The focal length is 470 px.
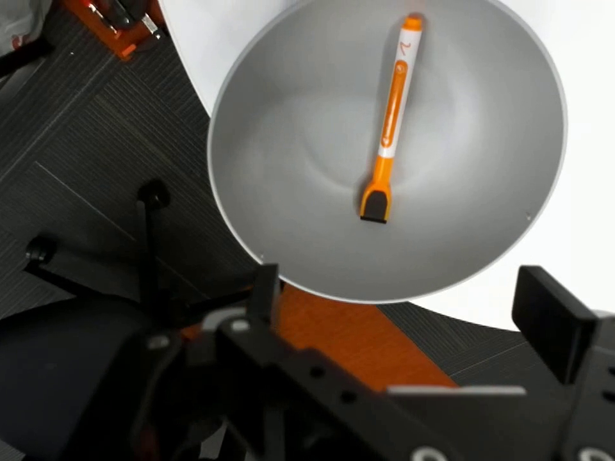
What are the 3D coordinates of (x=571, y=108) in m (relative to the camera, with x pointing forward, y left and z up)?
(0.280, -0.157, 0.073)

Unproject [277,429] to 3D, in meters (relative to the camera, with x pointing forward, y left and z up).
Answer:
(0.098, 0.006, -0.042)

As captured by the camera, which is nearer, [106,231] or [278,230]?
[278,230]

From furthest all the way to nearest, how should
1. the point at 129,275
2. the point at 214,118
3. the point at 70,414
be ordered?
the point at 129,275, the point at 70,414, the point at 214,118

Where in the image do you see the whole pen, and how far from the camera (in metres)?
(394,115), 0.267 metres

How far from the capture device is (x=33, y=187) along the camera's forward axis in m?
1.240

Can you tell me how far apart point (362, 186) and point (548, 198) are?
0.109 metres

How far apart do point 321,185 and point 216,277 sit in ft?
3.744

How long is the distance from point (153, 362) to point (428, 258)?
0.215 metres

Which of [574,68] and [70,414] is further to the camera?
[70,414]

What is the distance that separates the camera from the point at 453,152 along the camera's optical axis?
28.8 cm

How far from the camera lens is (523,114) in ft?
0.783

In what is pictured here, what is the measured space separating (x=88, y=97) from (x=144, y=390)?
1.156m

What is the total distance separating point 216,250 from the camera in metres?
1.335

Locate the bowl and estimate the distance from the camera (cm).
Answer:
[291, 161], 28.8 cm

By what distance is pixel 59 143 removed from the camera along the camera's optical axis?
1.162 metres

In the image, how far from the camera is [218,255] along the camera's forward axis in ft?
4.410

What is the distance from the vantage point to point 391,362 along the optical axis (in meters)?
1.487

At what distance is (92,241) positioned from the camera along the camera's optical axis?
52.48 inches
